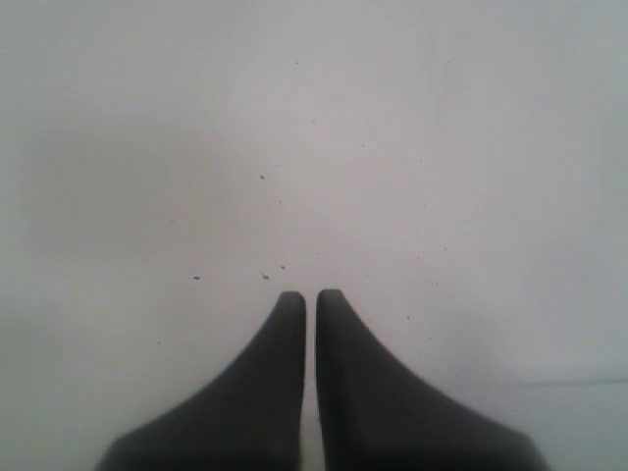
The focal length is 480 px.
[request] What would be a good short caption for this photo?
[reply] Dark gripper fingers before a speckled pale surface
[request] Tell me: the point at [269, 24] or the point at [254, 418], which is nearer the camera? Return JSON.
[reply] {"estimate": "point at [254, 418]"}
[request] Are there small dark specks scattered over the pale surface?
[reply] Yes, several small dark specks are scattered across it.
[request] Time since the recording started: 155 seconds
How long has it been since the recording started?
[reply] 155 seconds
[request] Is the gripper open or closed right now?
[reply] The gripper looks closed or nearly closed, with only a thin gap between its fingers.
